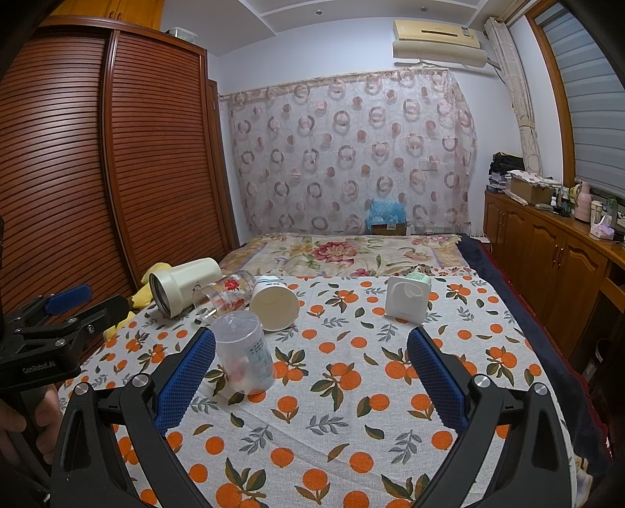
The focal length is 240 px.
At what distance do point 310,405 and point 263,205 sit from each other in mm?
2311

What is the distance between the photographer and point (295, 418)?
0.203m

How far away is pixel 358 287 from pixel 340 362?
0.594 ft

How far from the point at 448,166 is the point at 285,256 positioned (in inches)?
63.91

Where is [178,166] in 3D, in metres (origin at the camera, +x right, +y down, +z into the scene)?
(-0.687, -0.504, 1.037)

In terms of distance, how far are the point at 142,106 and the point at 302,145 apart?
1.532 metres

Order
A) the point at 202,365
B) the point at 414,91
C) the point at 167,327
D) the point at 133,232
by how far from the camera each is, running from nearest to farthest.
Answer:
1. the point at 202,365
2. the point at 167,327
3. the point at 133,232
4. the point at 414,91

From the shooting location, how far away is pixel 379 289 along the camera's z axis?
0.410m

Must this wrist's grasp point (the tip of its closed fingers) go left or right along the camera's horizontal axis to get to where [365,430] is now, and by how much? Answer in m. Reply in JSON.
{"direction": "right", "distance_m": 0.048}

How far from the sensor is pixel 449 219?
6.248 feet

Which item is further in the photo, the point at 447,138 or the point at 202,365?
the point at 447,138

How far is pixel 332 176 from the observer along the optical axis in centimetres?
209.7

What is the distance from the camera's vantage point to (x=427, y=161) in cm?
179.8

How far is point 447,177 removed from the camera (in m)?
1.784

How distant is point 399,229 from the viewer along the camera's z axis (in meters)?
1.918

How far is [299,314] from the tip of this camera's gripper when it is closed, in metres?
0.247

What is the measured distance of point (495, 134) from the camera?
58.56 inches

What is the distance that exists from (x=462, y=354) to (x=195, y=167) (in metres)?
1.406

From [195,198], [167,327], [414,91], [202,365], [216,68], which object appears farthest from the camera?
[216,68]

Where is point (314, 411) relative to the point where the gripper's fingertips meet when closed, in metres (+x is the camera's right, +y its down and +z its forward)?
(0.002, 0.112, 0.080)

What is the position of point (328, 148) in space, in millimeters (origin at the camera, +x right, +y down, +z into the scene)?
(153, -1037, 1999)

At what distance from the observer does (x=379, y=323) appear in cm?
32.6

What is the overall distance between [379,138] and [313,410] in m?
2.148

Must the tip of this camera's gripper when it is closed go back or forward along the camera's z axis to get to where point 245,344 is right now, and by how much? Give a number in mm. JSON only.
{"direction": "forward", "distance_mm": 83}

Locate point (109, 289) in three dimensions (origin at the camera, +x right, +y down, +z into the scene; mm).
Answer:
(-804, 102, 705)

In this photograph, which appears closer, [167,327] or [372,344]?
[372,344]

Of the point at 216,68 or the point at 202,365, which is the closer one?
the point at 202,365
